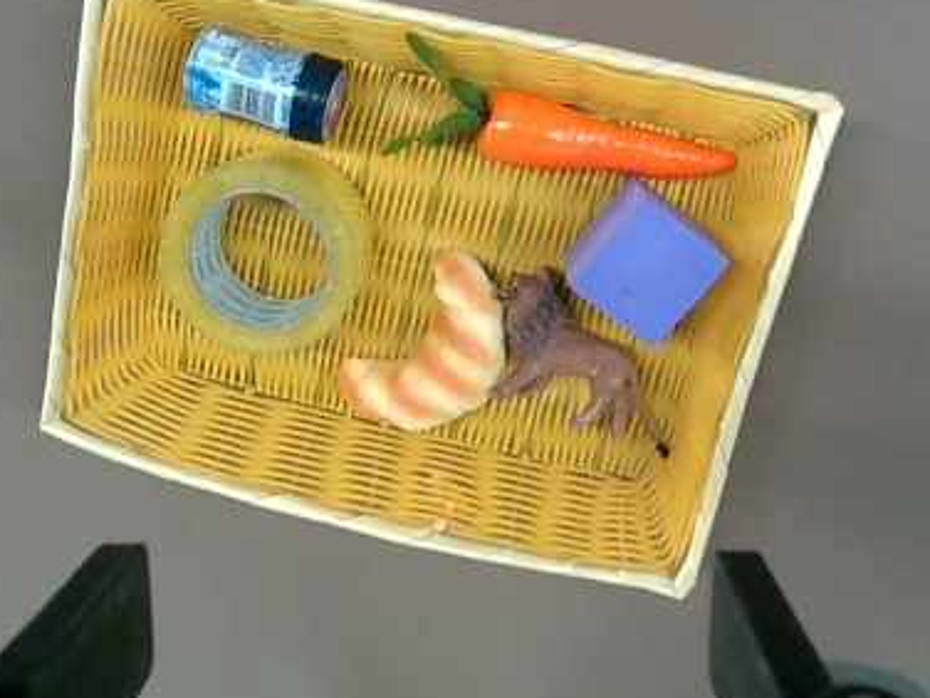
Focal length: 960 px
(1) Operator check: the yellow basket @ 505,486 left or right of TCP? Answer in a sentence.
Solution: Relative to the end effector, the yellow basket falls on the right.
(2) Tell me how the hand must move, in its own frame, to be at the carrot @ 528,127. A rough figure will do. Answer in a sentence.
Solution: Using the gripper's own axes, the move from the fingertips to the carrot @ 528,127 is 28 mm to the right, 70 mm up and 370 mm forward.
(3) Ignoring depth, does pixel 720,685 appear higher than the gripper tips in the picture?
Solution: No.
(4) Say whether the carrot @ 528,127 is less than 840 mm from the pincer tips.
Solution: Yes.
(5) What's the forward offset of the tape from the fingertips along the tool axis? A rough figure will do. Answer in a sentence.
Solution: To be level with the tape, the gripper must still advance 383 mm.
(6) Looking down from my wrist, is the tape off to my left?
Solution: Yes.
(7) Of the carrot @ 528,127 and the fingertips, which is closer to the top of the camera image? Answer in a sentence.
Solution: The carrot @ 528,127 is closer to the top edge than the fingertips.
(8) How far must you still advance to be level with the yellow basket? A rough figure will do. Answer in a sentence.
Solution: Along the gripper's pointing direction, the yellow basket lies ahead of the fingertips by 397 mm.
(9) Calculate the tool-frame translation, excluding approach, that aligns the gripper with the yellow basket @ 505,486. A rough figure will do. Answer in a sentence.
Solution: In the gripper's own frame, pointing the fingers straight at the yellow basket @ 505,486 calls for a shift of 16 mm to the right and 144 mm down.
